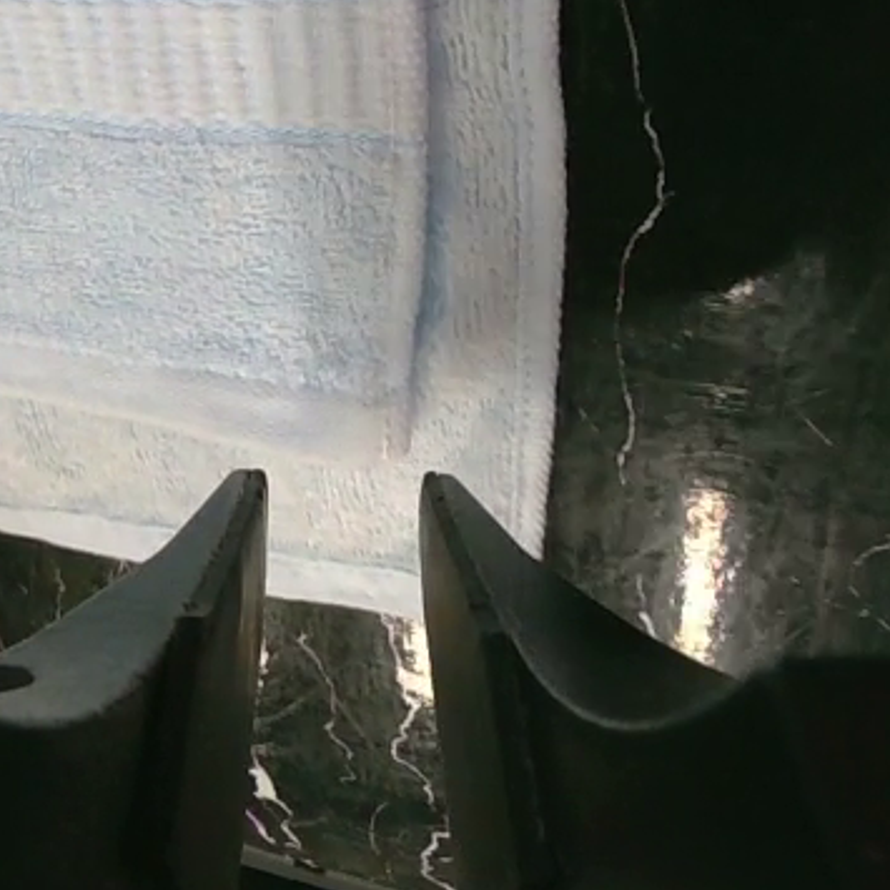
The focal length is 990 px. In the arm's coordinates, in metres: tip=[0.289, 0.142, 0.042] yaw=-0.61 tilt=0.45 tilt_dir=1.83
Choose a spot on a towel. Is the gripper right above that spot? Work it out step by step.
Towel: pixel (51, 144)
Going straight down, the gripper lands at: (411, 376)
Offset right in the image ≈ -0.066 m
Offset up in the image ≈ 0.037 m
Image right, in the arm's axes = (cos(yaw), sin(yaw)) = (cos(-0.61), sin(-0.61)) = (0.820, -0.573)
Image up, in the arm's axes = (-sin(yaw), cos(yaw)) = (0.573, 0.820)
Move = offset right · image right + offset up · image up = -0.066 · (0.820, -0.573) + 0.037 · (0.573, 0.820) = (-0.033, 0.068) m
New position = tip + move = (0.289, 0.142) + (-0.033, 0.068) = (0.256, 0.210) m
Length of the move = √((-0.033)² + 0.068²) = 0.076 m
Lined up (within 0.02 m)? 0.076 ≥ 0.02, so no
